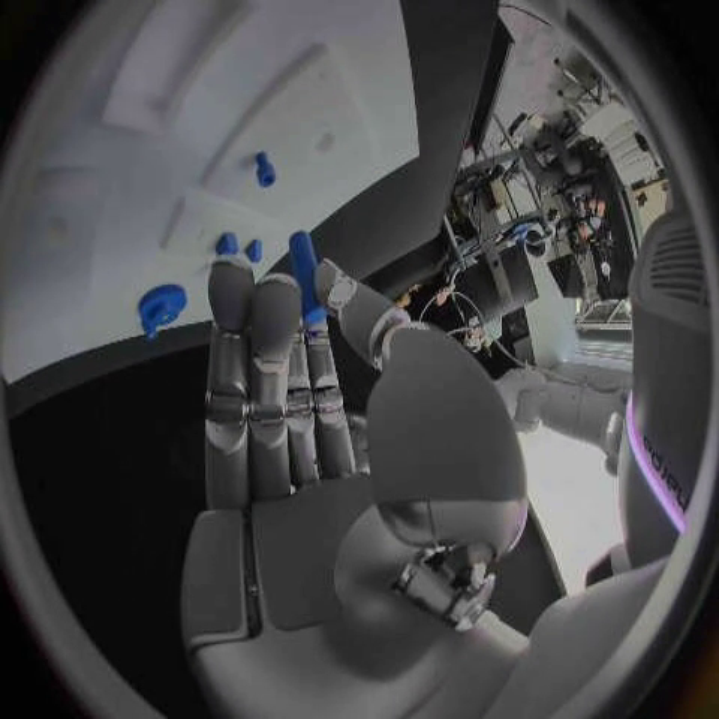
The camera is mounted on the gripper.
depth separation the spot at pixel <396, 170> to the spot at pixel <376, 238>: 18.9 cm
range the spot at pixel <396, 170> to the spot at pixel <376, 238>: 19.0 cm
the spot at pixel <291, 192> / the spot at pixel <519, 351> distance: 351.4 cm
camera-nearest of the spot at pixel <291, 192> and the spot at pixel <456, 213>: the spot at pixel <291, 192>
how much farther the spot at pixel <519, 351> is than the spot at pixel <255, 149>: 240.1 cm
